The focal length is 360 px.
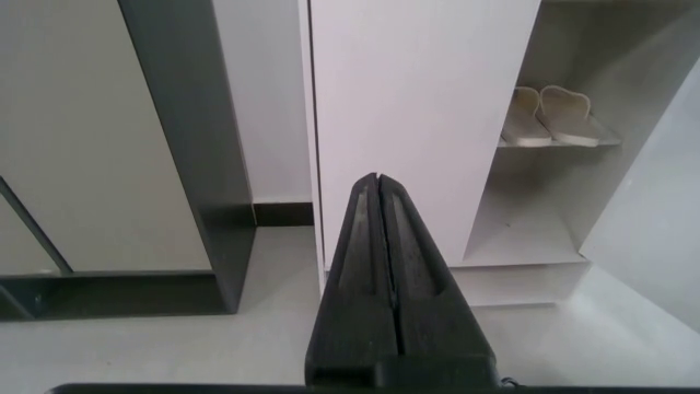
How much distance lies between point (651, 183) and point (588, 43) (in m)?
0.272

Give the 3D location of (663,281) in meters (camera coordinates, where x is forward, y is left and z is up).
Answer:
(0.520, -0.461, -0.115)

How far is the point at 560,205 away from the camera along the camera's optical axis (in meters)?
0.682

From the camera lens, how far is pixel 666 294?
1.712ft

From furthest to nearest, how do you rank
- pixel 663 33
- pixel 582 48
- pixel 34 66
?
pixel 582 48, pixel 663 33, pixel 34 66

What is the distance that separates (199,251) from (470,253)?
0.455 m

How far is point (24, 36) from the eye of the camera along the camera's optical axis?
0.350 meters

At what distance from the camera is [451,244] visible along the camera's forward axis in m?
0.571

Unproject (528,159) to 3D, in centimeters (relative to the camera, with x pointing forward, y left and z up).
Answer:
(76.8, -38.8, 9.6)

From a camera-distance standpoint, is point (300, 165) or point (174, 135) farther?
point (300, 165)

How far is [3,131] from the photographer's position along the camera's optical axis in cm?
41.2

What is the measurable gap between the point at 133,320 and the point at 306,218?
15.83 inches

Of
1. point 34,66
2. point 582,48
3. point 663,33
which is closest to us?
point 34,66

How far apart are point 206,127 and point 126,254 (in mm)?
234

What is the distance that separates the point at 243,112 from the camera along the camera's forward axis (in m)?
0.684

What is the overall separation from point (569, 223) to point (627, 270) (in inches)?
4.82

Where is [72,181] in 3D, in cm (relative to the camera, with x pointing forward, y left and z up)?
(45.9, 36.2, 2.9)

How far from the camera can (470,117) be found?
430mm

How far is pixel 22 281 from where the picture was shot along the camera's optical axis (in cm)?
60.9

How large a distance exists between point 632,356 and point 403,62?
2.197 ft

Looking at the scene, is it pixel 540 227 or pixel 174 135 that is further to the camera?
pixel 540 227

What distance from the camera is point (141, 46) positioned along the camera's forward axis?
0.363 meters

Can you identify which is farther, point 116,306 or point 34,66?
point 116,306
